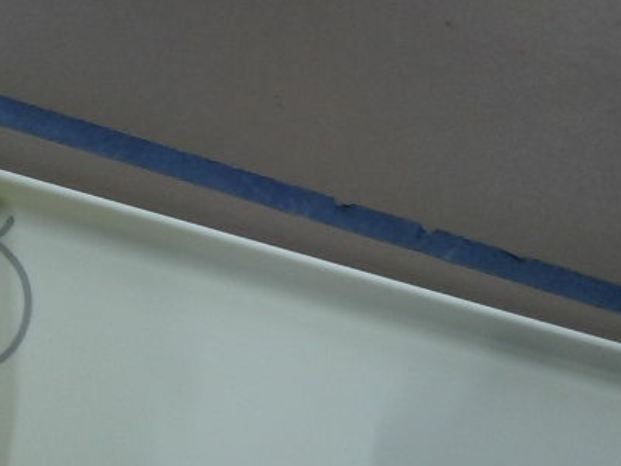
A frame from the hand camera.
Query: Tell me the distance from the viewpoint to the spot at pixel x=34, y=405. Measure in millimeters.
Result: roughly 210 millimetres
Query: Could you check if the spot at pixel x=594, y=223 is closer to the camera than 600 millimetres?
Result: yes
Query: Tell me how far into the scene the spot at pixel x=129, y=304 sits, measured from the camera. Measure in millimeters.
Result: roughly 222 millimetres
Query: Give the depth of the spot at pixel x=436, y=406 relative to the camera. Measure in millimeters.
Result: roughly 236 millimetres
Query: Give the 3D distance separating the spot at pixel x=138, y=396 and the spot at pixel x=594, y=223. Measure in millimeters.
Result: roughly 168 millimetres
Query: distance camera the spot at pixel x=138, y=396
Measure in millimeters.
Result: roughly 217 millimetres
Query: What is the distance between the spot at pixel x=394, y=256 and the spot at pixel x=34, y=405, measured point to point (millimeters)?
Result: roughly 125 millimetres
Query: The spot at pixel x=23, y=42 from the spot at pixel x=129, y=304, distance (millimeters)?
Result: roughly 95 millimetres
